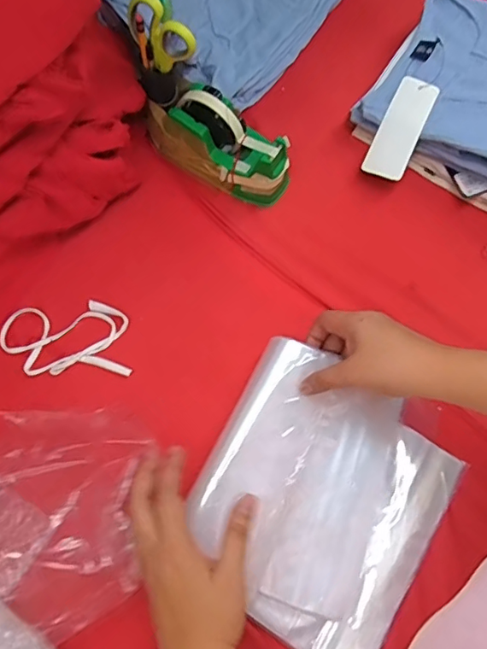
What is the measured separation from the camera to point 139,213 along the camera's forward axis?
0.627 meters

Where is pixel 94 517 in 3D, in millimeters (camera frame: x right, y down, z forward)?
(-128, 166, 455)

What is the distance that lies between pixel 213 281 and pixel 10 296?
223mm

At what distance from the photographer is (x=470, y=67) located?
24.30 inches

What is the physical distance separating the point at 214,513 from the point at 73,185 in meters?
0.363

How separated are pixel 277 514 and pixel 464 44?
0.580 metres

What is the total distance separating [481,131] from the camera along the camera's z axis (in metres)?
0.594

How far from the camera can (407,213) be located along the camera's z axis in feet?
2.041

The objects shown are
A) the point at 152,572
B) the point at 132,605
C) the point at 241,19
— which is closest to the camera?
the point at 152,572

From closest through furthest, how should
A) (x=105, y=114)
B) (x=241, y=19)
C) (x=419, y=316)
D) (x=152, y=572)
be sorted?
(x=152, y=572), (x=105, y=114), (x=419, y=316), (x=241, y=19)

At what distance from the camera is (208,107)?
1.854 feet

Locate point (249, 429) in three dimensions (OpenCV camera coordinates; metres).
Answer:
(0.005, 0.104, 0.521)

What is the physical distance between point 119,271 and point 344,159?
1.009 feet

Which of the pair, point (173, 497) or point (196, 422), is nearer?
point (173, 497)

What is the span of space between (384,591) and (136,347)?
1.126 feet

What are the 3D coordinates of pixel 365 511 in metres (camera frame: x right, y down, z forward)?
(0.118, 0.182, 0.518)

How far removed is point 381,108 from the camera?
2.052ft

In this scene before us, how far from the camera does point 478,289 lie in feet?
2.013

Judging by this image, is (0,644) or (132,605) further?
(132,605)

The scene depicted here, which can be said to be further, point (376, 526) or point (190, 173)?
point (190, 173)

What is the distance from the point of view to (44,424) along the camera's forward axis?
0.505 meters

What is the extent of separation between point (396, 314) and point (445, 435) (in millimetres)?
140

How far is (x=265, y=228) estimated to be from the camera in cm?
63.2
